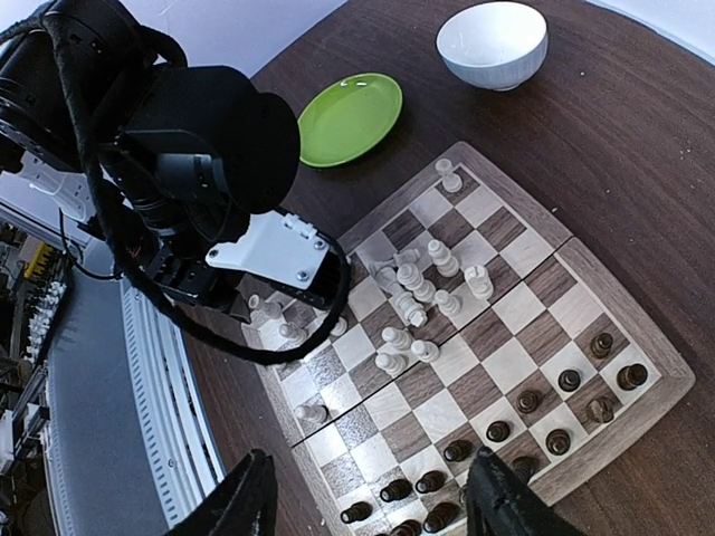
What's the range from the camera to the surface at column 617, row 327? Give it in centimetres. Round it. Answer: 22
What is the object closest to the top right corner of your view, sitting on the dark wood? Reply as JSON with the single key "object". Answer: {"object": "white bowl"}
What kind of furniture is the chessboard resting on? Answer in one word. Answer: Table
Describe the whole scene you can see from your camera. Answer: A wooden chessboard with light and dark pieces, apparently in the middle of a game, sits on a dark brown wood surface. Beyond it are a green plate and a white bowl, while a black robot arm with a thick cable reaches in from the upper left. The tips of your own black gripper show along the bottom edge, and a metal frame is visible at the lower left.
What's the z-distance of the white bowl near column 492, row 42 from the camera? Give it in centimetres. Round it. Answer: 36
